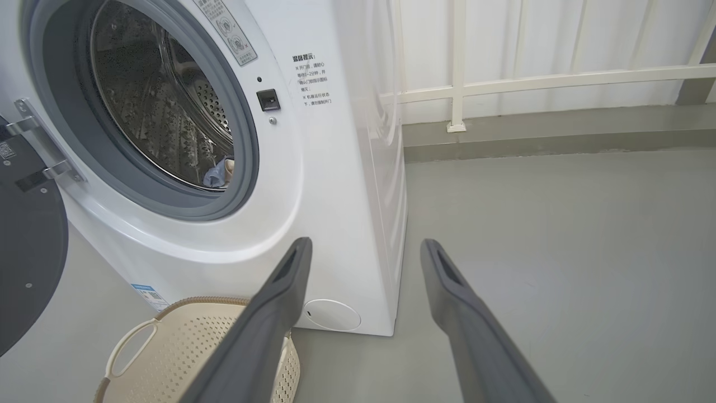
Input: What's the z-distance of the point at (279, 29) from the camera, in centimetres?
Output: From where the picture was taken, the point at (279, 29) is about 24.0 centimetres away.
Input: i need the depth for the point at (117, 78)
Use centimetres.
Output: The depth of the point at (117, 78) is 46.9 centimetres.
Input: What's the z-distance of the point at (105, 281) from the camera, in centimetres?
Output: From where the picture was taken, the point at (105, 281) is about 82.3 centimetres away.
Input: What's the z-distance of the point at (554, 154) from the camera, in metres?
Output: In camera coordinates, the point at (554, 154) has a depth of 0.931 metres.
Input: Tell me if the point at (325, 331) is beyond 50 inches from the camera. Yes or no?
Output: no
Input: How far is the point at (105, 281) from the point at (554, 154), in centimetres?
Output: Measured point to point, the point at (105, 281) and the point at (554, 154) are 153.2 centimetres apart.
